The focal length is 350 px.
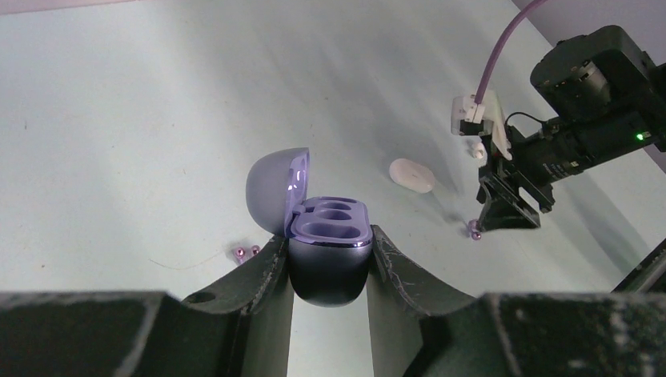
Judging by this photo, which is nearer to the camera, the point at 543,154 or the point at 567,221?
the point at 543,154

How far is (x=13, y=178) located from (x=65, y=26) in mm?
223

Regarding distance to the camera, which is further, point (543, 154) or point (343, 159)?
point (343, 159)

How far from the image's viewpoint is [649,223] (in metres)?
0.595

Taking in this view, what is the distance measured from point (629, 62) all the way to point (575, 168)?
0.111m

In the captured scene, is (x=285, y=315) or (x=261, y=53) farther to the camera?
(x=261, y=53)

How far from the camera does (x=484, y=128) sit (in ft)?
1.138

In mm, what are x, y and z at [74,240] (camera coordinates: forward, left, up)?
(353, 265, -53)

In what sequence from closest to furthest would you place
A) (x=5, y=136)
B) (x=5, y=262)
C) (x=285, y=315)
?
(x=285, y=315)
(x=5, y=262)
(x=5, y=136)

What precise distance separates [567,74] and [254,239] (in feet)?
1.131

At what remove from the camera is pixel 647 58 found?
281mm

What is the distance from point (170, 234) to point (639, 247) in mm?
716

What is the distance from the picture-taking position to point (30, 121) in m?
0.392

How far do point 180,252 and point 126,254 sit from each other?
2.07 inches

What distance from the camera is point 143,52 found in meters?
0.469

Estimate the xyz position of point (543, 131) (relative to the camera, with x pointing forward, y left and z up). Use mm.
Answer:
(353, -219, 59)

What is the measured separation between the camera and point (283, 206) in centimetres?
11.2

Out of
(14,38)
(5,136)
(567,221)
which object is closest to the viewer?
(5,136)

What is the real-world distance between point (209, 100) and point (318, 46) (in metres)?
0.206

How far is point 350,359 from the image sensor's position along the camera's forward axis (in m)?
0.373

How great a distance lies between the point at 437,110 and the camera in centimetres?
57.1

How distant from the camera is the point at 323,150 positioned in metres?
0.478

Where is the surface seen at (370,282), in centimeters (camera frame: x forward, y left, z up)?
(12.8, -1.4, -3.5)
